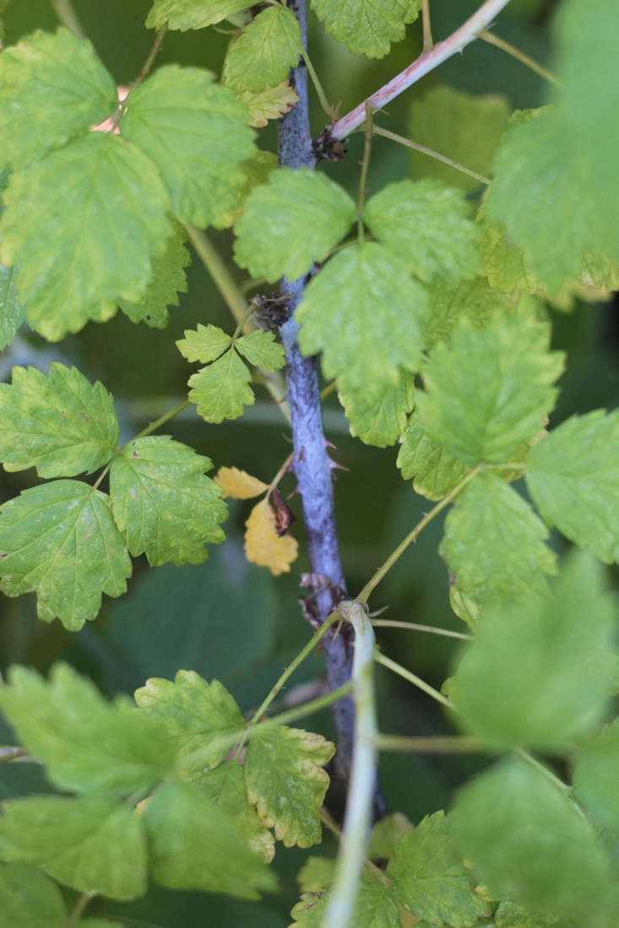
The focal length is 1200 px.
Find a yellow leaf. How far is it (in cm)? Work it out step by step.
Pixel: (268, 541)
Edge pixels: (254, 507), (284, 573)
Size in the image = sqrt((284 - 254)^2 + (573 - 507)^2) = 72 px
Real size ≈ 3.0 cm
Distance from the camera = focal length * real size / size in the image = 1200 * 3.0 / 72 = 50.0 cm
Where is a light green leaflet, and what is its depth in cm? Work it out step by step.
Pixel: (541, 664)
Edge pixels: (487, 740), (602, 573)
Size in the image = sqrt((602 - 487)^2 + (740 - 573)^2) = 203 px
Real size ≈ 5.5 cm
Distance from the camera = focal length * real size / size in the image = 1200 * 5.5 / 203 = 32.5 cm
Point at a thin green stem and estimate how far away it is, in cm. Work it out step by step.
Pixel: (364, 174)
Edge pixels: (359, 240), (368, 103)
Size in the image = sqrt((368 - 359)^2 + (240 - 103)^2) = 137 px
Real size ≈ 4.5 cm
Distance from the camera = focal length * real size / size in the image = 1200 * 4.5 / 137 = 39.4 cm
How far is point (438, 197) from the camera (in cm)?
38.2
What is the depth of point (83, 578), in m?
0.45
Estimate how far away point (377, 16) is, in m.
0.41
